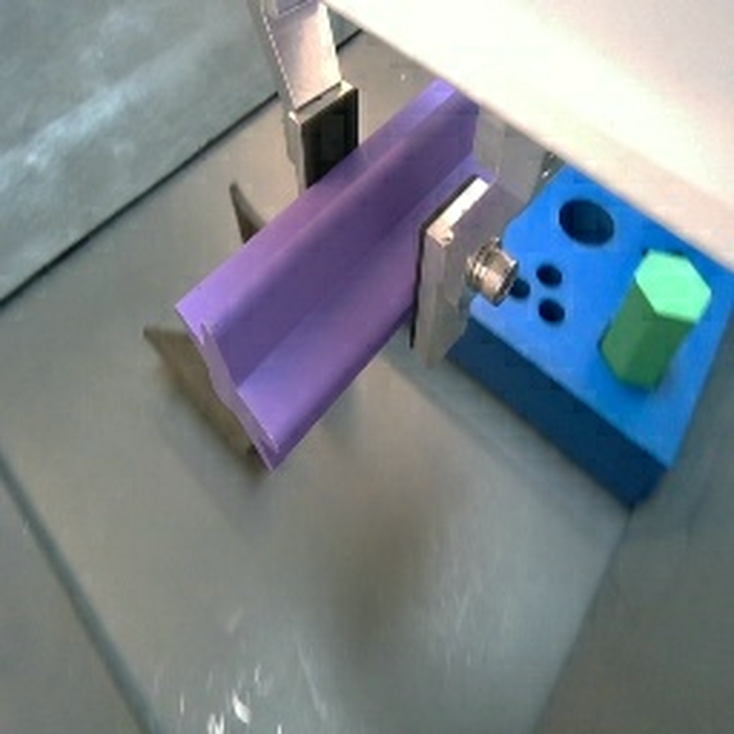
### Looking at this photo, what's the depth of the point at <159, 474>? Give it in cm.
About 32.5 cm.

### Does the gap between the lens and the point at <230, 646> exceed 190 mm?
yes

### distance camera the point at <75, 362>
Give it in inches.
Its depth is about 14.7 in.

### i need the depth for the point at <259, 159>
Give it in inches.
Around 19.1 in.

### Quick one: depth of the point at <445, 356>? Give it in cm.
36.0 cm.

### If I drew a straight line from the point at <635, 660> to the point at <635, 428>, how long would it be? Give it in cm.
Looks like 9.9 cm.

